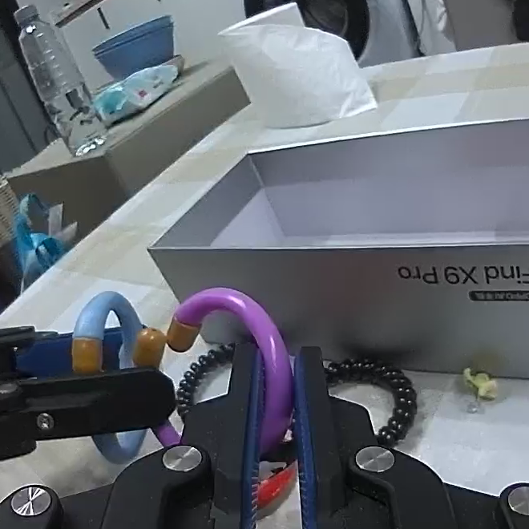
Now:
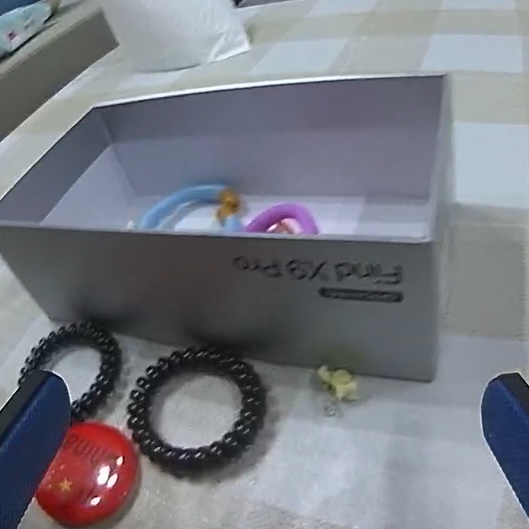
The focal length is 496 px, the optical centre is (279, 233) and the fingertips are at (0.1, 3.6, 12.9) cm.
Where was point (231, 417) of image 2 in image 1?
[385, 416]
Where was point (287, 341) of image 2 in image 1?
[435, 348]
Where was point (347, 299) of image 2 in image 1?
[492, 300]
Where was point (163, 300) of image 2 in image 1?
[322, 316]
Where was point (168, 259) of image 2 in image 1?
[335, 273]
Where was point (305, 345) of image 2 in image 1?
[451, 350]
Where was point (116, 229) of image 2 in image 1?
[286, 248]
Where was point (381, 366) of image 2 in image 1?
[517, 368]
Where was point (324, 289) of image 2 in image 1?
[473, 292]
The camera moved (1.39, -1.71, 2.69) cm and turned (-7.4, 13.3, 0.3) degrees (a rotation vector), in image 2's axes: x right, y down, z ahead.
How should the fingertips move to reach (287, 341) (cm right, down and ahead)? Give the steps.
Match in image 1: (435, 348)
Lens distortion: small
With the camera's turn undone = (435, 348) rotated by (7.4, -13.3, -0.3) degrees = (313, 278)
Parallax in y = 278 - 341 = -63 px
Pixels from centre = 278 - 233 = 45 px
Depth = (focal length × move down - pixels from centre × move ahead) / parallax = (496 × (-1.71) - 45 × 2.69) / (-63) = (-848.16 - 121.05) / (-63) = -969.21 / (-63) = 15.4 cm
Right of the camera = (x - centre x) × depth / focal length = (287 - 279) × 15.4 / 496 = 0.2 cm
Down from the camera = (y - centre y) × depth / focal length = (341 - 233) × 15.4 / 496 = 3.4 cm
Offset = (right, down, depth) - fingertips = (0.2, 3.4, 15.4) - (0.1, 3.6, 12.9) = (0.1, -0.2, 2.5) cm
Between the fingers? no
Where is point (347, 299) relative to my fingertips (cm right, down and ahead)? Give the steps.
Match in image 1: (492, 300)
Lens distortion: too large to triangulate
Estimated depth ≈ 13.8 cm
Right of the camera = (x - centre x) × depth / focal length = (347 - 279) × 13.8 / 496 = 1.9 cm
Down from the camera = (y - centre y) × depth / focal length = (299 - 233) × 13.8 / 496 = 1.8 cm
Offset = (right, down, depth) - fingertips = (1.9, 1.8, 13.8) - (0.1, 3.6, 12.9) = (1.8, -1.8, 0.9) cm
Between the fingers? maybe
